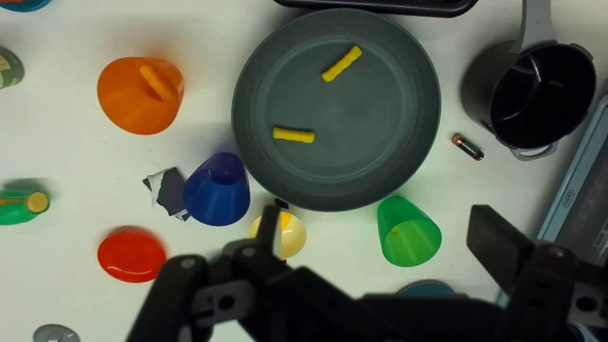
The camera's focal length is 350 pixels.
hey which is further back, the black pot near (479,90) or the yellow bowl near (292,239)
yellow bowl
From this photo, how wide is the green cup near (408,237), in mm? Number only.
96
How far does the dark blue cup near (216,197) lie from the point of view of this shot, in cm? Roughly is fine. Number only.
42
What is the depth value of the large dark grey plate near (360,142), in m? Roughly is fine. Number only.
0.47
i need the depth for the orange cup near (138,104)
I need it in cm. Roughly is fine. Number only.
40
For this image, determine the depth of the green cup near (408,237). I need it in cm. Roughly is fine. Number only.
51
